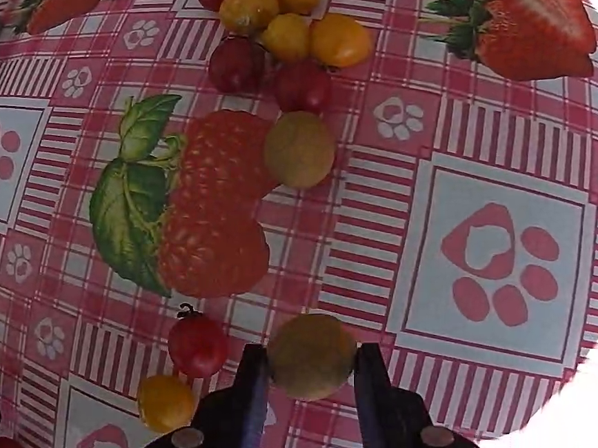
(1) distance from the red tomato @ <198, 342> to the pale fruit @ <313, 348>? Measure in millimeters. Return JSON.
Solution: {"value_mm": 47}
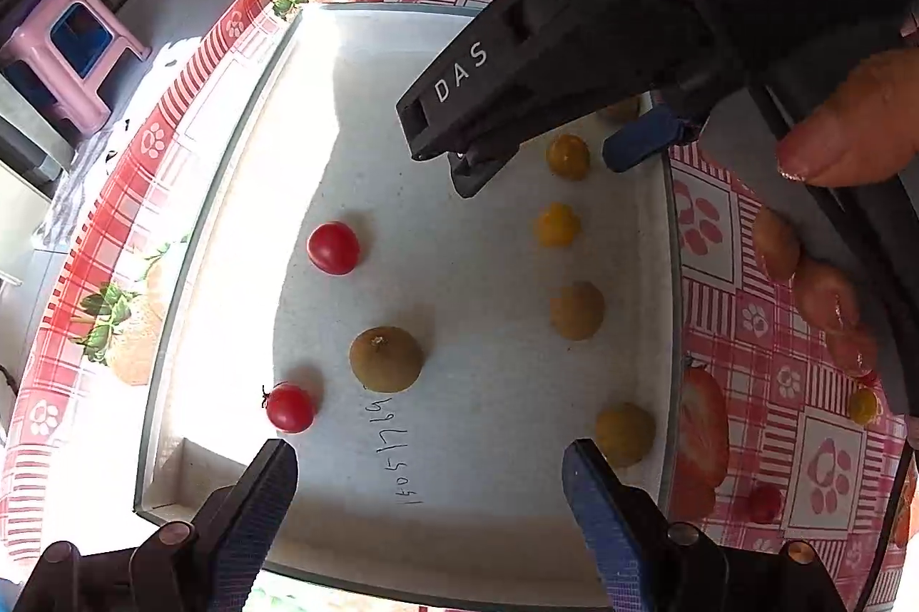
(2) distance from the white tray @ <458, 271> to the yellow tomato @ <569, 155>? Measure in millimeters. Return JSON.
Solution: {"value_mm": 80}
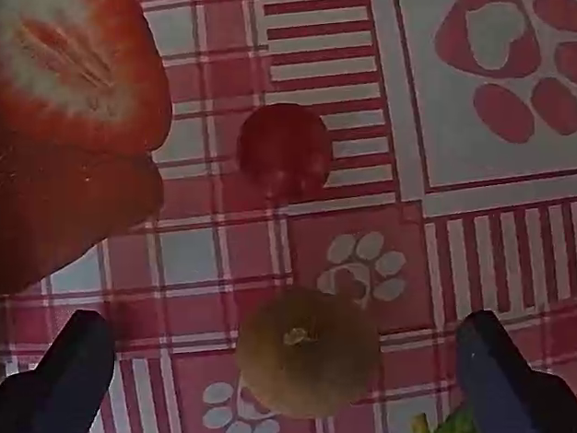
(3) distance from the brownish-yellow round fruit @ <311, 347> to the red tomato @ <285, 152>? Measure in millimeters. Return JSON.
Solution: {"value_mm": 38}
